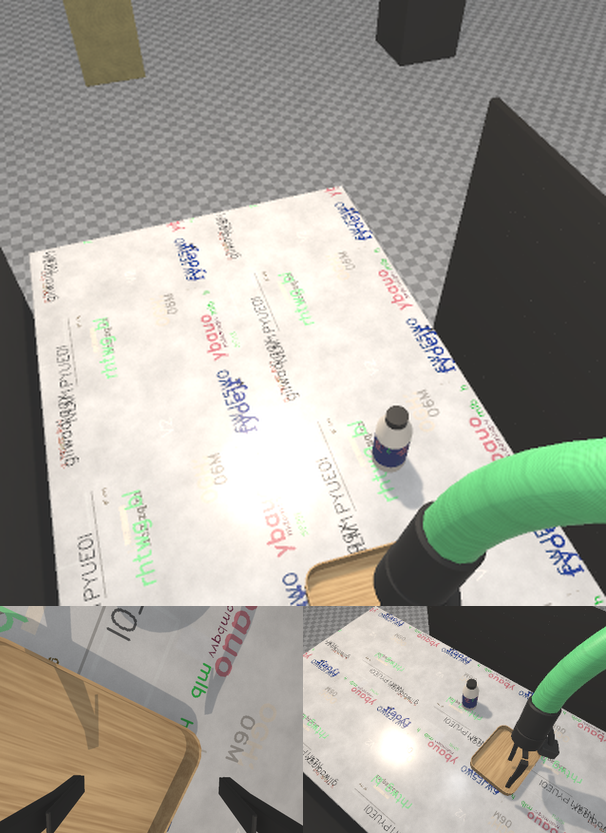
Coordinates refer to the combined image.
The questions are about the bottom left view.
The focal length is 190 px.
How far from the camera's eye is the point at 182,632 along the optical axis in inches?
6.00

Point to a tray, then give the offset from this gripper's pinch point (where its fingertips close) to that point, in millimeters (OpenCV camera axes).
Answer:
(90, 743), offset (-46, -22, 25)

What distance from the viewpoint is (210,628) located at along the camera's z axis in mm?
160

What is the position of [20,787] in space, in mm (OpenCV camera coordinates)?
(-92, 48, 130)

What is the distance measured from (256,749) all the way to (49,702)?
199mm

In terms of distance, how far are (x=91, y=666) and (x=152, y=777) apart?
103mm

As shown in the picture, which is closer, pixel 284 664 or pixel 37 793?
pixel 37 793

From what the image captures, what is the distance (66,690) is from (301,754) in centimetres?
26.3

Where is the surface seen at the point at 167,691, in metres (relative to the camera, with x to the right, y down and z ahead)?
(0.013, -0.024, 0.156)

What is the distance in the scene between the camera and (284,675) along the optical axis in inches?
7.65

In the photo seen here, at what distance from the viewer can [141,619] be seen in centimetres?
14.1

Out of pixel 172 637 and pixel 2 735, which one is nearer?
pixel 2 735

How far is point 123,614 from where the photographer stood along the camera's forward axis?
136mm

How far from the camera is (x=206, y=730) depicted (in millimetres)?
175

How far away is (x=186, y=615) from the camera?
0.496 feet

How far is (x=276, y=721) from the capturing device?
0.660 feet

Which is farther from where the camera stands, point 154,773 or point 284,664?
point 284,664

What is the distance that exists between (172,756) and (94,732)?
70 millimetres
